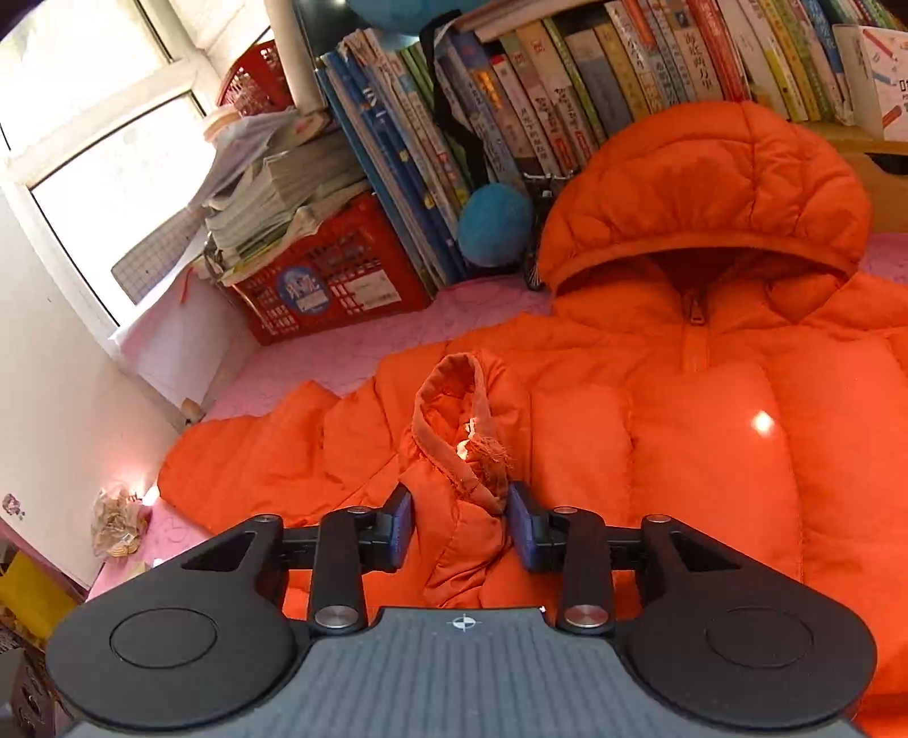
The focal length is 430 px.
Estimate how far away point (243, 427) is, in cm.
40.6
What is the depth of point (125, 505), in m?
0.382
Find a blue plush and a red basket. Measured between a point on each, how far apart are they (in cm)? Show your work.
Blue plush: pixel (496, 218), depth ≈ 33.9 cm
Red basket: pixel (253, 86), depth ≈ 33.4 cm
Offset in the image plane ≈ 31.9 cm
Depth offset = 33.9 − 33.4 = 0.5 cm
Distance = √(offset in the image plane² + depth offset²) = √(31.9² + 0.5²) = 31.9 cm
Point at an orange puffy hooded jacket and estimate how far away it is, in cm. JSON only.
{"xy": [789, 367], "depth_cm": 15.2}
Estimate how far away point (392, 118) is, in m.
0.322
